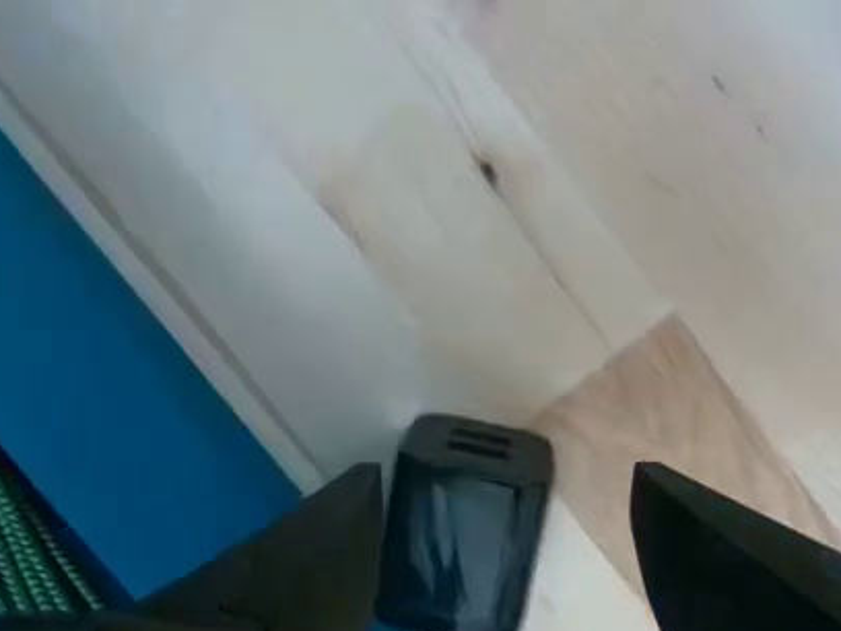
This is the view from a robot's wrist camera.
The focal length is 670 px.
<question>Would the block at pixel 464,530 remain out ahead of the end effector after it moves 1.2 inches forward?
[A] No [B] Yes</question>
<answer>[A] No</answer>
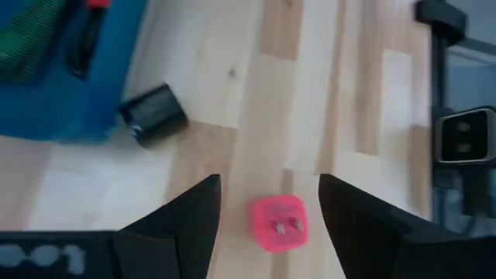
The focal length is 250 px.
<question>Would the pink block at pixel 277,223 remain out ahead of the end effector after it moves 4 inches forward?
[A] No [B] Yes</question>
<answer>[A] No</answer>
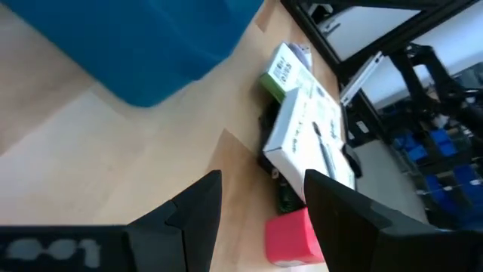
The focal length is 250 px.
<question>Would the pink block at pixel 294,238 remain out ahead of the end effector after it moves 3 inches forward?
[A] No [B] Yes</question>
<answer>[A] No</answer>
